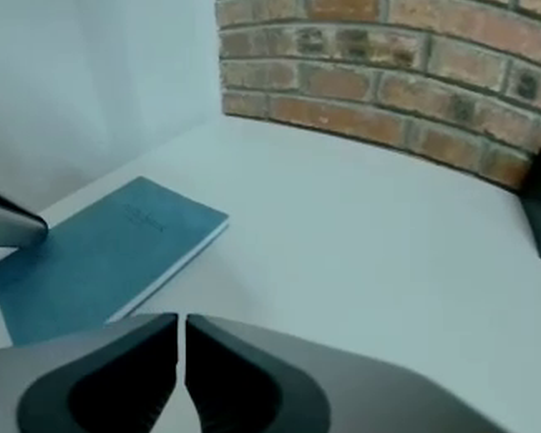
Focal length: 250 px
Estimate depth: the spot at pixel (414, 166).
14.5 in.
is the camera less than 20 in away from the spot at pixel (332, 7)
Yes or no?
Yes.
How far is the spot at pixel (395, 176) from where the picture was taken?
13.5 in.
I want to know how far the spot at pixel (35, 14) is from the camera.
6.1 in.
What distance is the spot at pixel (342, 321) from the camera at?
7.3 in.
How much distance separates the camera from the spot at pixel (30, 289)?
5.7 in.
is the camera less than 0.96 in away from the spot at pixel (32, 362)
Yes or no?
No.
